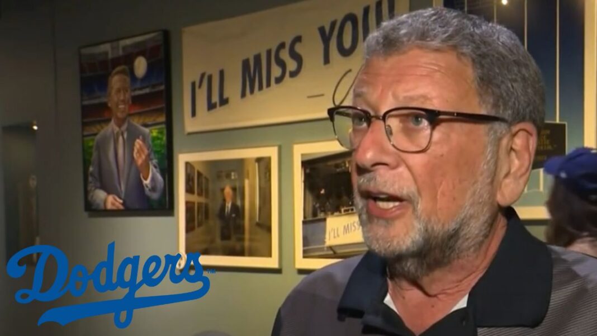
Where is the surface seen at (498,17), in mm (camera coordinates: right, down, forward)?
(505, -381, 1663)

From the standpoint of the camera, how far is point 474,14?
1.69 meters

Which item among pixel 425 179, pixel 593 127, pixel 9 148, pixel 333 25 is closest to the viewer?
pixel 425 179

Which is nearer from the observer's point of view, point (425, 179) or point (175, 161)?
point (425, 179)

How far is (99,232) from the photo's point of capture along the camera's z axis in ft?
8.56

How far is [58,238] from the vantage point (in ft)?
9.12

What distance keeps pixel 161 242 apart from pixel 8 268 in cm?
51

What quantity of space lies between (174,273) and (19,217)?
1.06 meters

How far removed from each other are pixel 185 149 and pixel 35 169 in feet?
3.09

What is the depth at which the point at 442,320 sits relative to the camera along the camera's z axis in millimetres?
880

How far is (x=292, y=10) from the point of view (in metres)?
2.05

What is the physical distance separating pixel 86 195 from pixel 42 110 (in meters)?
0.48

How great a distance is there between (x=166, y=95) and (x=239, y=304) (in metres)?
0.78

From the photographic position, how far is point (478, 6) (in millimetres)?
1698

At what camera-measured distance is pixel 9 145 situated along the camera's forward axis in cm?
294

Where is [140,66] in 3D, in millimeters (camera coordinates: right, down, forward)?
(-585, -376, 2436)

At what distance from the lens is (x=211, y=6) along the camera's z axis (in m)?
2.26

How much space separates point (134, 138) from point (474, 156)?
181cm

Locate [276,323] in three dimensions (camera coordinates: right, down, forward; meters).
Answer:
(-0.04, 0.26, 1.08)

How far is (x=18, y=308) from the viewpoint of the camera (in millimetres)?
2871

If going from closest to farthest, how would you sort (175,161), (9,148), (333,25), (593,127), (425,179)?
1. (425,179)
2. (593,127)
3. (333,25)
4. (175,161)
5. (9,148)

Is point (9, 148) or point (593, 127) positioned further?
point (9, 148)

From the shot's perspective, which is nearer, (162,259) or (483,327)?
(483,327)
